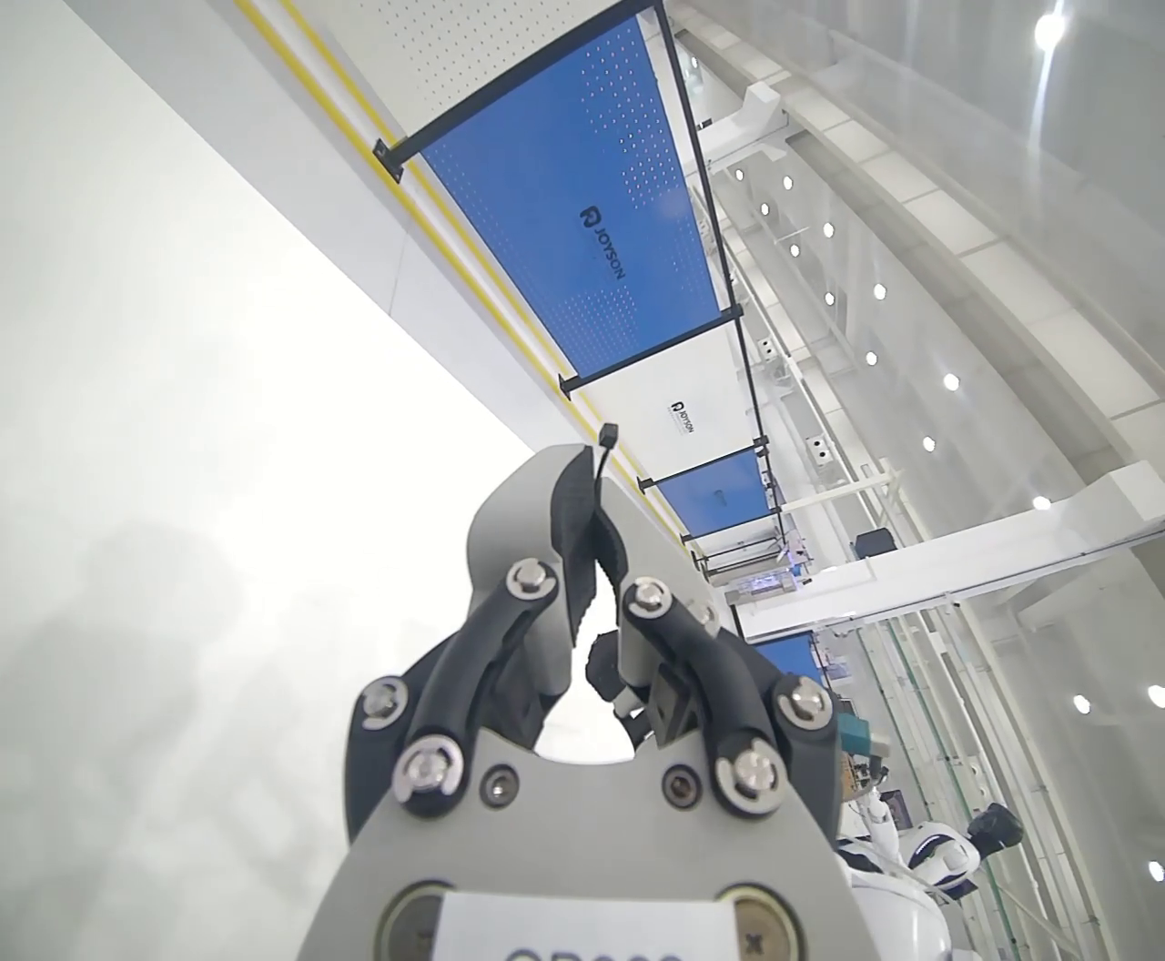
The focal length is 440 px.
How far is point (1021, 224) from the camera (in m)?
3.61
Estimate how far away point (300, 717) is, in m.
0.20
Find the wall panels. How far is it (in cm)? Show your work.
Pixel: (584, 198)
Endpoints: (521, 82), (687, 333)
Apparent span = √((687 − 521)² + (333 − 82)²) = 301 px
Actual span ≈ 134.7 cm
Depth = focal length × actual span ÷ apparent span = 440 × 134.7 ÷ 301 = 196.9 cm
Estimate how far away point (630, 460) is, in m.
3.45
